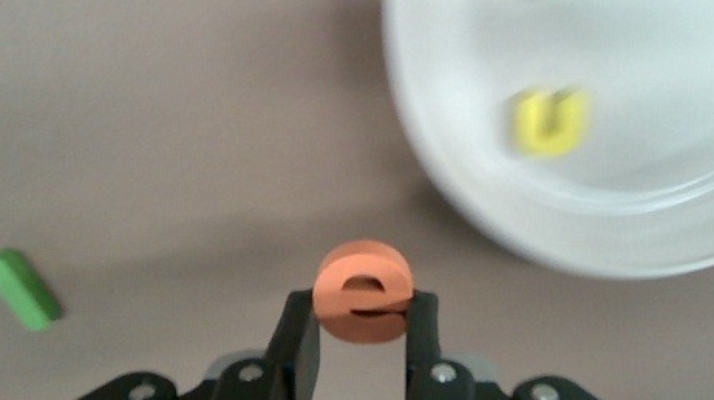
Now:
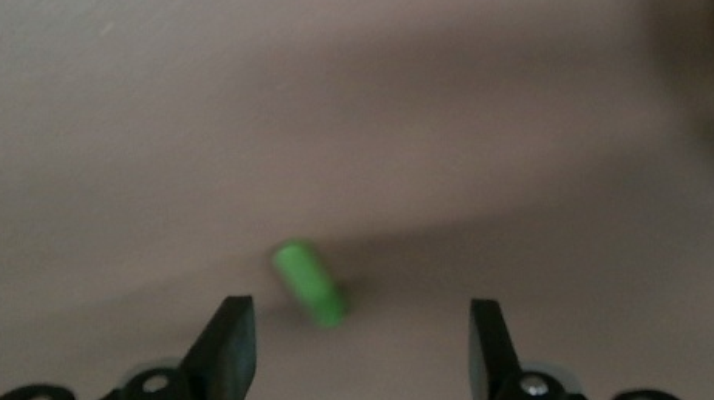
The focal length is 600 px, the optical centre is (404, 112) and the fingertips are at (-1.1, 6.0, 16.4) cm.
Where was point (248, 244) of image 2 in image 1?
out of view
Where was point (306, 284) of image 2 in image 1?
[15, 291]
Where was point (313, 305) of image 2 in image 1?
[22, 309]
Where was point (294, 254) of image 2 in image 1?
out of view
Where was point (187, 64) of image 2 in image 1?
out of view
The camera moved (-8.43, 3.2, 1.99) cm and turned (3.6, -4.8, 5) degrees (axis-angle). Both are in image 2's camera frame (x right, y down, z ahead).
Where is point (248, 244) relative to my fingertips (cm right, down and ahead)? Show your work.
Match in image 1: out of view, so can't triangulate
Depth by eye ≈ 20.3 cm
Right of the camera = (x − centre x) × depth ÷ focal length = (248 − 404) × 20.3 ÷ 600 = -5.3 cm
Down from the camera = (y − centre y) × depth ÷ focal length = (244 − 112) × 20.3 ÷ 600 = 4.5 cm
From the fingertips = (right, down, depth) − fingertips = (-5.3, 4.5, 20.3) − (-1.1, 6.0, 16.4) = (-4.2, -1.5, 3.9) cm
Between the fingers? no
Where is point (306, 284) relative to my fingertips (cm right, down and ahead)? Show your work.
Match in image 1: (15, 291)
Lens distortion: small
Without the rotation = (15, 291) rotated by (-3.6, 4.8, -5) degrees = (93, 354)
Shift in x = 93 − 306 = -213 px
Pixels from centre = 93 − 404 = -311 px
Depth = (focal length × move right − pixels from centre × move ahead) ÷ shift = (600 × (-8.43) − (-311) × 1.99) ÷ (-213) = (-5058 − (-618.89)) ÷ (-213) = -4439.11 ÷ (-213) = 20.8 cm
Right of the camera = (x − centre x) × depth ÷ focal length = (306 − 404) × 20.8 ÷ 600 = -3.4 cm
Down from the camera = (y − centre y) × depth ÷ focal length = (284 − 112) × 20.8 ÷ 600 = 6.0 cm
From the fingertips = (right, down, depth) − fingertips = (-3.4, 6.0, 20.8) − (-1.1, 6.0, 16.4) = (-2.3, 0.0, 4.4) cm
Between the fingers? no
